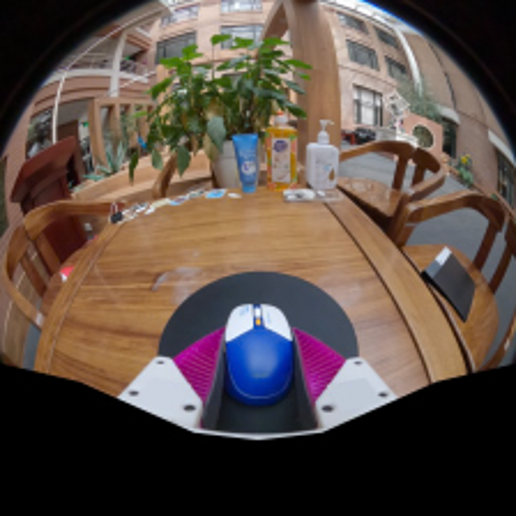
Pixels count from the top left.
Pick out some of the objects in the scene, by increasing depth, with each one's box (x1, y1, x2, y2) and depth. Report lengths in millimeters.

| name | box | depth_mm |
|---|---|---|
| round black mouse pad | [159, 272, 357, 357] | 226 |
| yellow liquid bottle | [265, 113, 297, 191] | 432 |
| blue tube | [233, 134, 260, 193] | 455 |
| white pump bottle | [306, 120, 339, 189] | 461 |
| wooden chair | [339, 141, 447, 237] | 824 |
| wooden chair | [152, 152, 217, 200] | 1555 |
| green potted plant | [83, 115, 136, 182] | 3971 |

